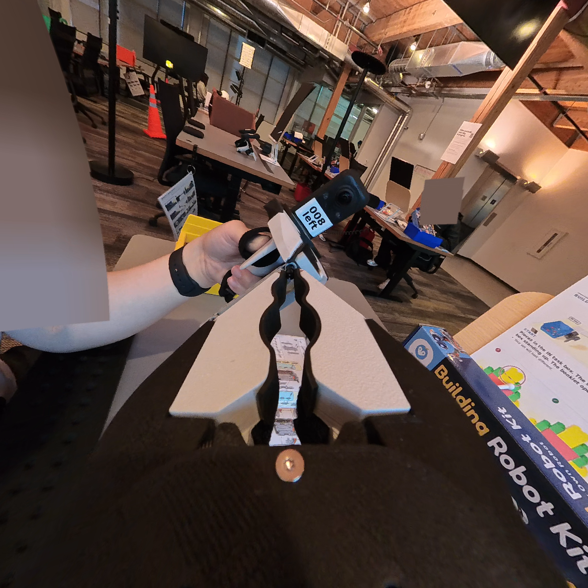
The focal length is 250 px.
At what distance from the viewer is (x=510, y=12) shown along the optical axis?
221.7 centimetres

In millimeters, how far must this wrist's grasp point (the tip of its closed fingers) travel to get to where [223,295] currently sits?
152

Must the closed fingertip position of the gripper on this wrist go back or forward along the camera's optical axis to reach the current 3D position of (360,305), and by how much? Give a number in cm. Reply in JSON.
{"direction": "forward", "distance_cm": 70.3}

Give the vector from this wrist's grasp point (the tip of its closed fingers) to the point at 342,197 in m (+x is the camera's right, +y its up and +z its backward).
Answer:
(0.056, 0.094, -0.121)

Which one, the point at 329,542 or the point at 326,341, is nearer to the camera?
the point at 329,542

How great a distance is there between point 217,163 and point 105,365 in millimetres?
1523

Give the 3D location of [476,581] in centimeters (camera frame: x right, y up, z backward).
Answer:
(2.8, -4.3, -3.7)

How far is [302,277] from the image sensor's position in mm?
123

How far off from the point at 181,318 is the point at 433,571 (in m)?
0.530

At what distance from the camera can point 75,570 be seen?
38mm

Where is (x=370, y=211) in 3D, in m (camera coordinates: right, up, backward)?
(0.798, 0.859, -2.578)

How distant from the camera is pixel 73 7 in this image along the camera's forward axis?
484.3cm

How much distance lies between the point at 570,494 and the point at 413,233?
228.8 cm

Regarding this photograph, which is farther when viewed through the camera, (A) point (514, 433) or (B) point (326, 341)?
(A) point (514, 433)

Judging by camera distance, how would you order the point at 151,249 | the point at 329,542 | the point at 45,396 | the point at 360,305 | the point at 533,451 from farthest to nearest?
1. the point at 360,305
2. the point at 151,249
3. the point at 45,396
4. the point at 533,451
5. the point at 329,542

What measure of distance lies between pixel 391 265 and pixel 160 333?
110.99 inches

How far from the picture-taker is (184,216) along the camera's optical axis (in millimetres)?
1626

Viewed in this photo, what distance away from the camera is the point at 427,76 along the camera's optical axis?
436.1 centimetres

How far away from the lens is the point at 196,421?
62mm

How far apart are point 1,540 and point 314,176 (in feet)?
17.425

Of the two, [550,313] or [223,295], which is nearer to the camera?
[223,295]

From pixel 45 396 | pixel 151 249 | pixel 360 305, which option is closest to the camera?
pixel 45 396

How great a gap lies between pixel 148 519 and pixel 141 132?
5.590 meters

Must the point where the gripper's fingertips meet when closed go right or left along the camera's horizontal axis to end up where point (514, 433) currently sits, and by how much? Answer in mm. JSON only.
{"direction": "right", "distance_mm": 242}

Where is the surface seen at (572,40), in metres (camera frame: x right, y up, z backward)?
(2.936, 2.668, -2.601)

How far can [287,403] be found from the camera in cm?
43.8

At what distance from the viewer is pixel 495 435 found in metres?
0.279
